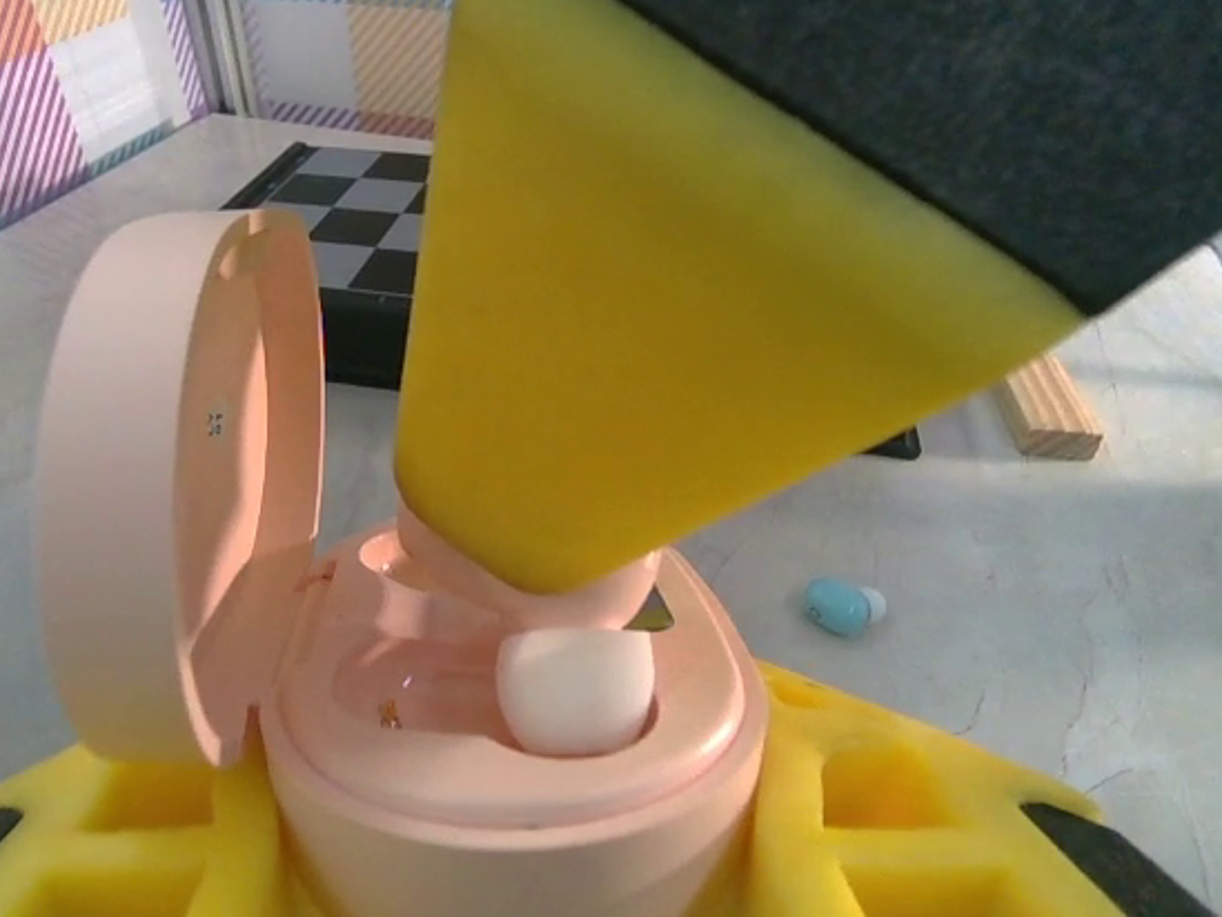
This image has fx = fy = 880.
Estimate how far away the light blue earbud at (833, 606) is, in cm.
28.2
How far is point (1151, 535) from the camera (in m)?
0.329
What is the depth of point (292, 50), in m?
0.751
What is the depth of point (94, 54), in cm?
64.4
